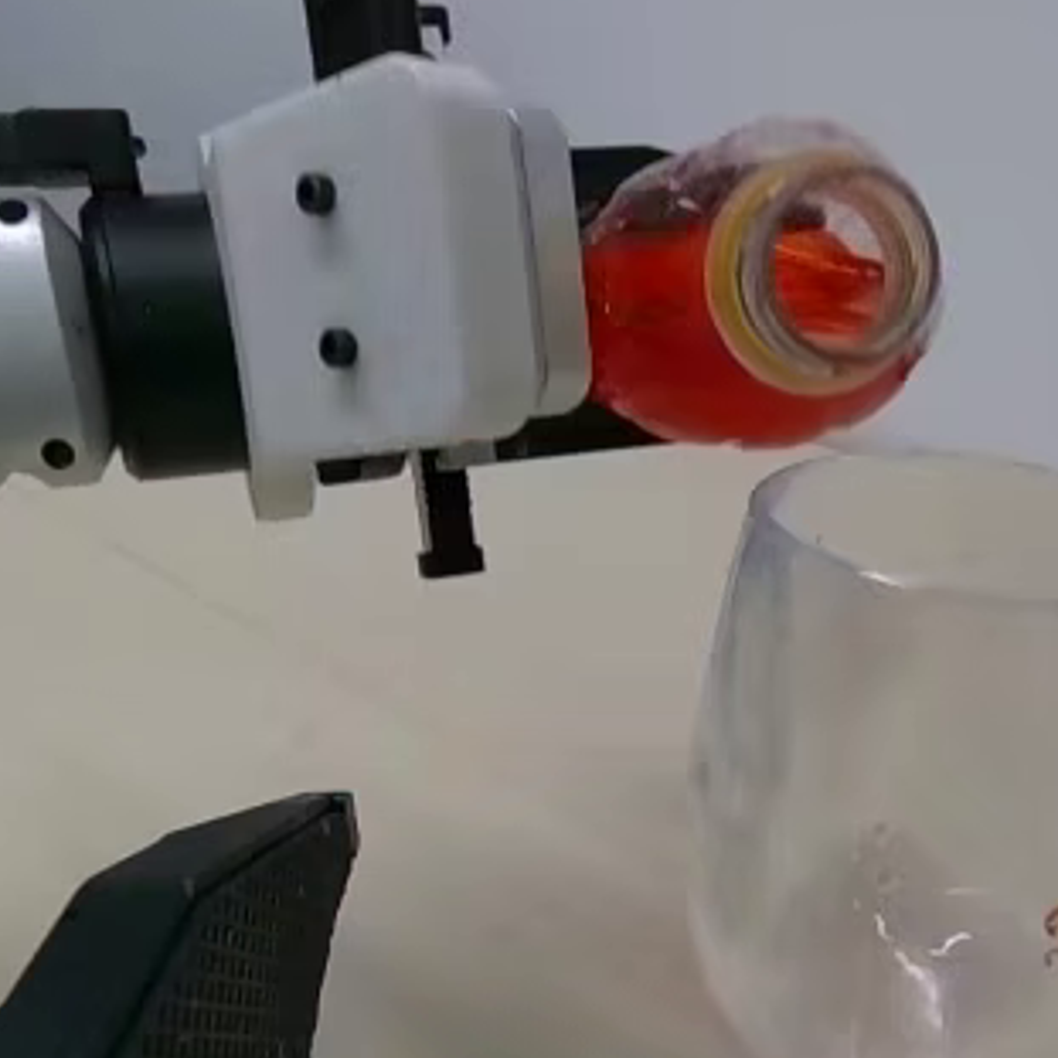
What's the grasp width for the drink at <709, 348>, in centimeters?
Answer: 5 centimeters.
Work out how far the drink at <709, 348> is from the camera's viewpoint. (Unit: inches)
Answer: 8 inches.
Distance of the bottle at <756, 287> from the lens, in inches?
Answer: 7 inches.
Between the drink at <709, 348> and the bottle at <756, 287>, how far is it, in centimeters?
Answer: 1 centimeter.
